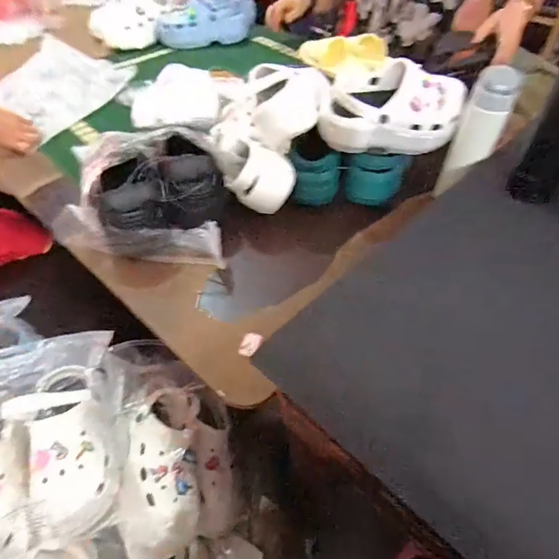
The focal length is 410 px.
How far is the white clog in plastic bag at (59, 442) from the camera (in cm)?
59.7
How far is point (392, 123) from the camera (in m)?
0.642
